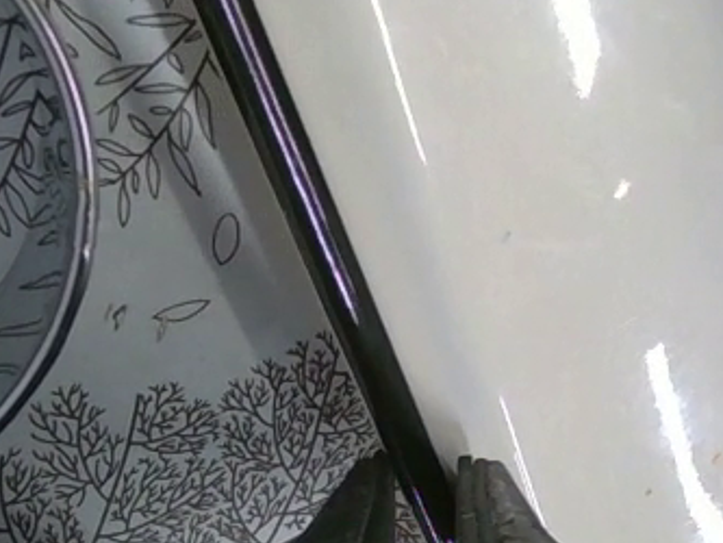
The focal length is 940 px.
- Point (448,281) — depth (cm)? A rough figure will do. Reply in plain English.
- Along the camera's viewing axis, point (448,281) is 15cm out.
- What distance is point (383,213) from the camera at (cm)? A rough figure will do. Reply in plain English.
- Relative to the camera, point (383,213) sits at a depth of 14cm.
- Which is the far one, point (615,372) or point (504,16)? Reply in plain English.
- Seen from the camera, of point (615,372) and point (504,16) the further one is point (615,372).
